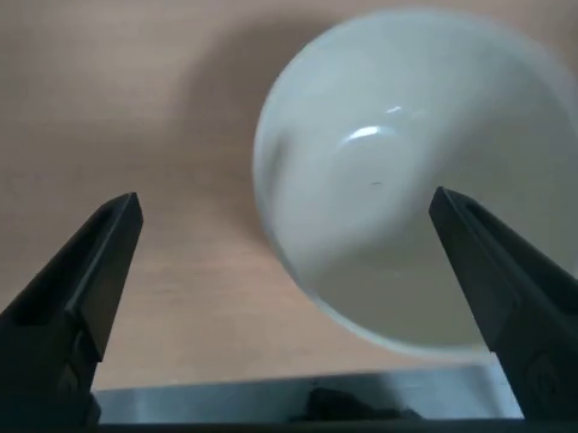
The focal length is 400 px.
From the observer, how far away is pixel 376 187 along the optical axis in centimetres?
23.7

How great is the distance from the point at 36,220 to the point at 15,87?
0.08 meters

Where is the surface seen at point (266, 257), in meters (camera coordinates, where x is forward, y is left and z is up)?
(0.237, 0.014, -0.025)

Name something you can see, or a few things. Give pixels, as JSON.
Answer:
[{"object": "bowl", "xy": [429, 181]}]

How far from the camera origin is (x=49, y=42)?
222 mm

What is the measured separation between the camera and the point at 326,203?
23.0cm

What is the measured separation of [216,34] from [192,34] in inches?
0.57

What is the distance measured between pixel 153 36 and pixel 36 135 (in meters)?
0.09

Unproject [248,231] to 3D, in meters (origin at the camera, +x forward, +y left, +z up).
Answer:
(0.237, 0.025, -0.009)

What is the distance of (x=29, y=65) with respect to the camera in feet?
0.72

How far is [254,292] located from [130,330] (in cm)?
7.3

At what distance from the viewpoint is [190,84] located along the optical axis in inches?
9.22

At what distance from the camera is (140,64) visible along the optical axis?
23.0cm

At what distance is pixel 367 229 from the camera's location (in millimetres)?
235

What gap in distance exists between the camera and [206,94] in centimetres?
23.5
